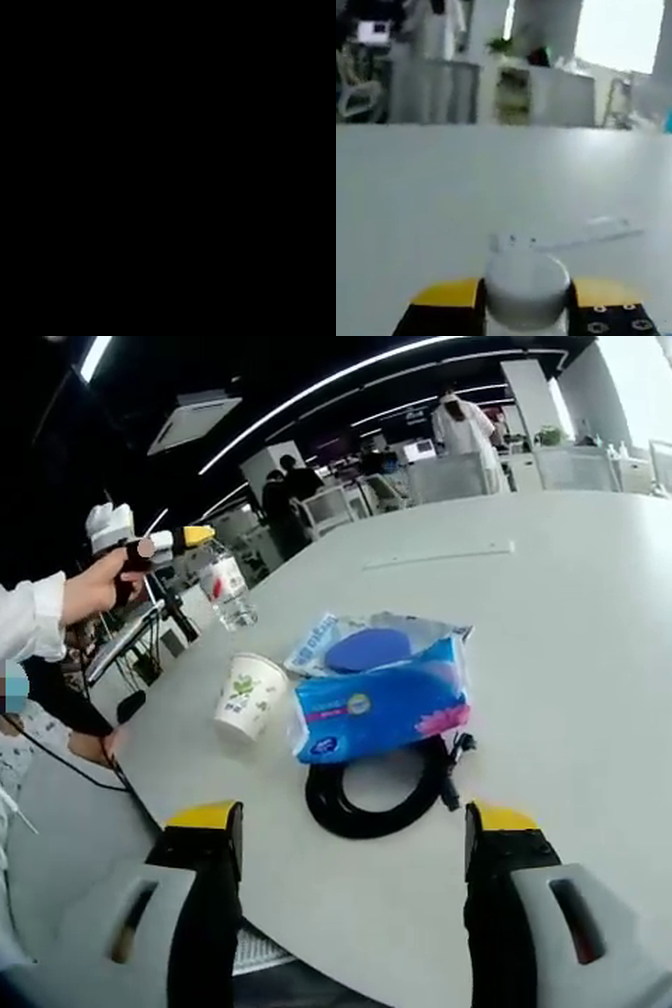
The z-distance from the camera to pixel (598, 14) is 12.2 feet.
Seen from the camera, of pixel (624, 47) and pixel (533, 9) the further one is pixel (533, 9).
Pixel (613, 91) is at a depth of 10.2 feet.
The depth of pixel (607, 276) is 1.3 feet.
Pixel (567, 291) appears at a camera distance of 0.3 feet.
